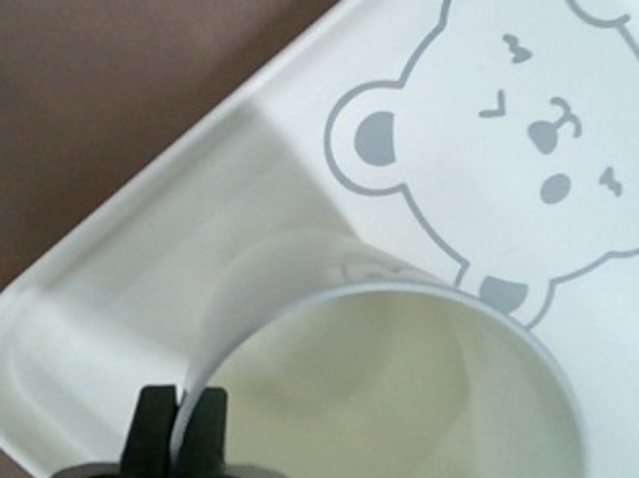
Q: What depth would a depth sensor at the camera report for the spot at (515, 442)? In millimetres, please.
A: Around 175 mm.
Q: is the camera less than 470 mm away from the spot at (281, 239)
Return a boolean.
A: True
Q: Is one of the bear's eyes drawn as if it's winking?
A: Yes, one of the bear's eyes is drawn as a wink.
Q: What's the distance to the cup wall near (428, 422) from the camera position? In millimetres, please.
A: Around 203 mm.
Q: Is the tray near (186, 257) more distant from the camera than 90 mm? Return a boolean.
A: True
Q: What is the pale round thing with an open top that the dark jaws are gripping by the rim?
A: A white cup.
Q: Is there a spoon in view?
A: No, there is no spoon in view.
